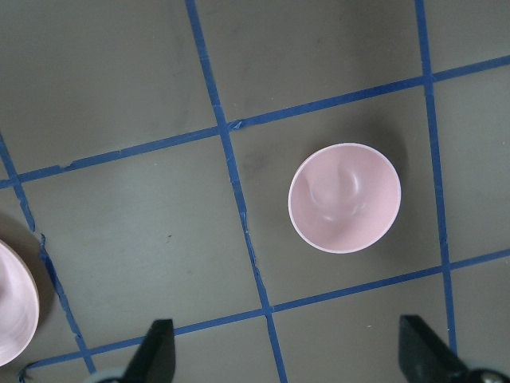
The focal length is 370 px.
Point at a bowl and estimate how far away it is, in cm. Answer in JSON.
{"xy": [344, 199], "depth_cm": 43.8}
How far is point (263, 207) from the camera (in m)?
0.442
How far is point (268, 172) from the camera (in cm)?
43.1
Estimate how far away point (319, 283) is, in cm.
47.1
